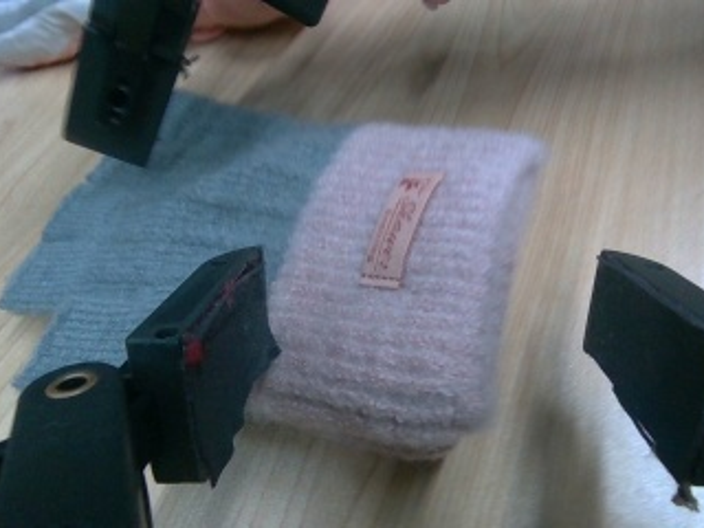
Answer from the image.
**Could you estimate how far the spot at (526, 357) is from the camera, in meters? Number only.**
0.117

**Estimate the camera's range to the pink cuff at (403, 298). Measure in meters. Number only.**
0.113

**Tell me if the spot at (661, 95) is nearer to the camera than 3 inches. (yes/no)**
No

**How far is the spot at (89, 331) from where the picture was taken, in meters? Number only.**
0.130

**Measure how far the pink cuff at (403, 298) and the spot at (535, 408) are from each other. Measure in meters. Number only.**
0.040

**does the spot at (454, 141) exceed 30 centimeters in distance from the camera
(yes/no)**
No

